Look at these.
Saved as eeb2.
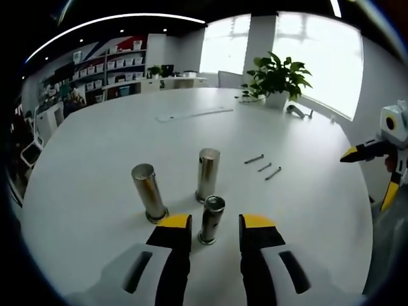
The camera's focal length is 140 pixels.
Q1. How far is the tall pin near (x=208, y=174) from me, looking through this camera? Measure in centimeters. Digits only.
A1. 13.0

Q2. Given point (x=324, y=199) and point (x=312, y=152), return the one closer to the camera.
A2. point (x=324, y=199)

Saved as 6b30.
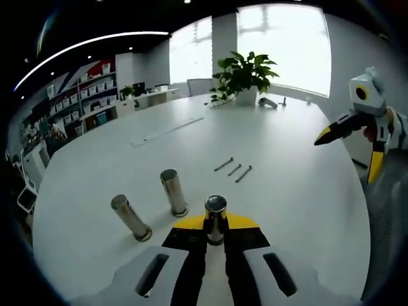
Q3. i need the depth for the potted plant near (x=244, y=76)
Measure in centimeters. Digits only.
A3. 68.9

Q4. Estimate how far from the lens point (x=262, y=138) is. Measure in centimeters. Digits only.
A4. 35.9

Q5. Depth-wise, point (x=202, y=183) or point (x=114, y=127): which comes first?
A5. point (x=202, y=183)

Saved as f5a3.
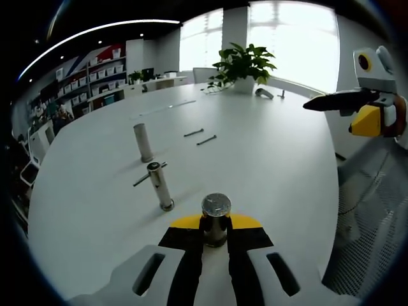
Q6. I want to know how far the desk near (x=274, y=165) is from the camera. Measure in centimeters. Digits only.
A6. 21.8

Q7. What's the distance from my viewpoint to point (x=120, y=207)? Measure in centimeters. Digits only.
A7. 13.6

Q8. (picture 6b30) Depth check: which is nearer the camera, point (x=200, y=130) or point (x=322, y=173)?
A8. point (x=322, y=173)

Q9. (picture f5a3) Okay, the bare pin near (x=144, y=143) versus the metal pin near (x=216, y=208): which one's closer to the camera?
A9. metal pin

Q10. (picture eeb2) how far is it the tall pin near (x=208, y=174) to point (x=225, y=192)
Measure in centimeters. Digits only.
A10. 5.5

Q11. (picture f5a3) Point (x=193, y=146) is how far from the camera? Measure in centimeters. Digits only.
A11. 25.7

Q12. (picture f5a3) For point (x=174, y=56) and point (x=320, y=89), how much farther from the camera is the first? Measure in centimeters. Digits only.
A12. 207.8

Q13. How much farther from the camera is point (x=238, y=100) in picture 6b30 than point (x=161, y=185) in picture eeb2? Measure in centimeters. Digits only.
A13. 64.6

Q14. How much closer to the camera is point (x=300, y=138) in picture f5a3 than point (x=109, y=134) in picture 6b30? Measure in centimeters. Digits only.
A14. 13.0

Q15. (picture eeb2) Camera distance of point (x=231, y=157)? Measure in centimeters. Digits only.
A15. 23.9

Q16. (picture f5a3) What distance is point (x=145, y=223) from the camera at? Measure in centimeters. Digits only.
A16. 12.5

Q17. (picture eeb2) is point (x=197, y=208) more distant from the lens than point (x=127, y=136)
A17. no

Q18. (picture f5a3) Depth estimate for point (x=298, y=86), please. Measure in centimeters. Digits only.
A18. 171.6

